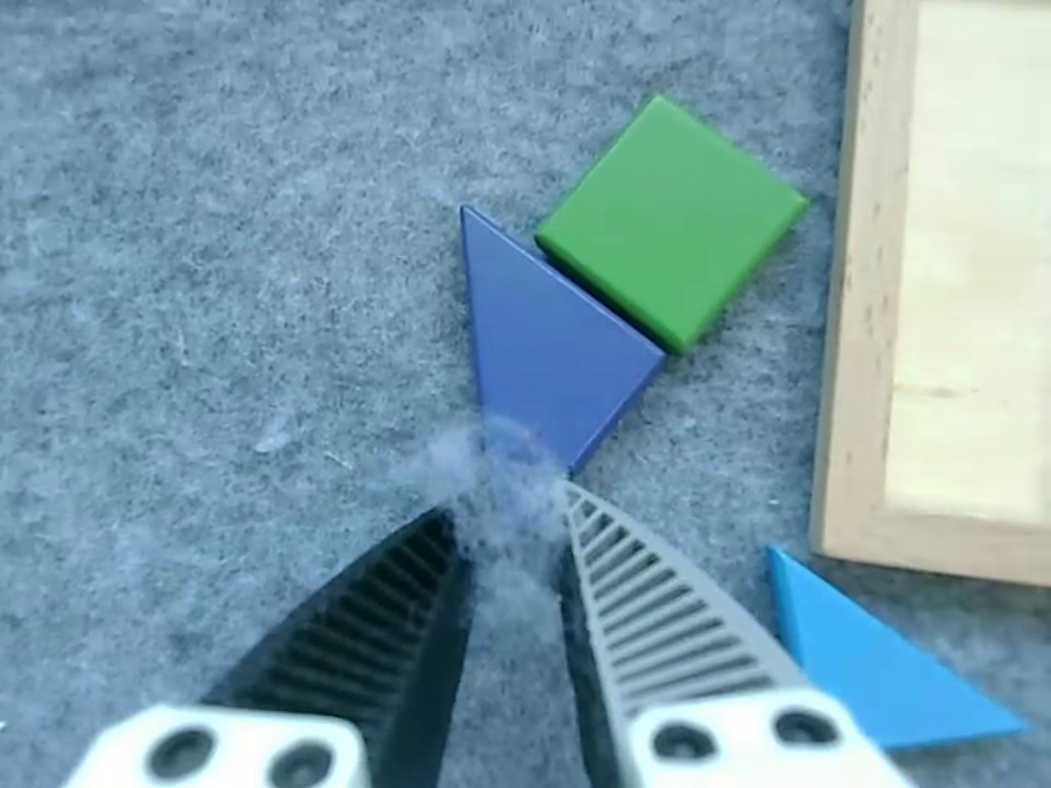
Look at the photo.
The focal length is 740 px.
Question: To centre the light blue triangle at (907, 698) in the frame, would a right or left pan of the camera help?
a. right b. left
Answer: a.

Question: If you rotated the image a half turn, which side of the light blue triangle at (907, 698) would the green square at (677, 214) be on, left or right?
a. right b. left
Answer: a.

